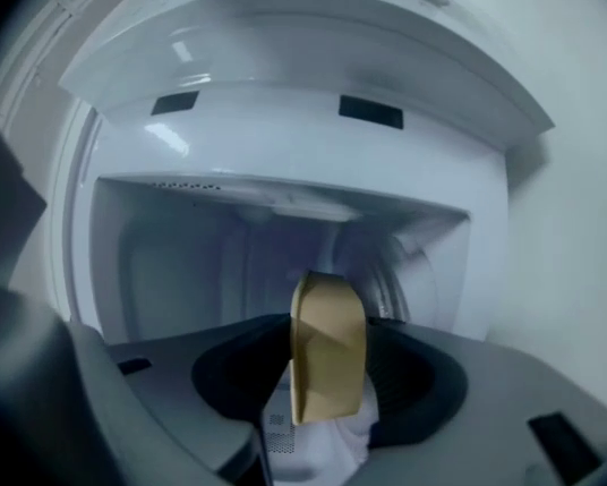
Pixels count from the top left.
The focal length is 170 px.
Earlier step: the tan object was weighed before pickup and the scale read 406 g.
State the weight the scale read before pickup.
406 g
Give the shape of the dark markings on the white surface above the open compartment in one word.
Rectangular
What's the z-distance of point (345, 321) from the camera? Tell me briefly.
About 0.095 m.
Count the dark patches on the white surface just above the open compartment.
Two
How far would I have to move to get from point (308, 389) to the spot at (326, 359) in a straight line? Answer in a sentence.
The distance is about 0.021 m.
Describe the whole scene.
A gripper with dark pads holds a tan, box-like object in front of an open white compartment. The compartment's interior looks shadowy and bluish-grey, and a pale wall is visible to the right. Something white is partly visible below the held object.
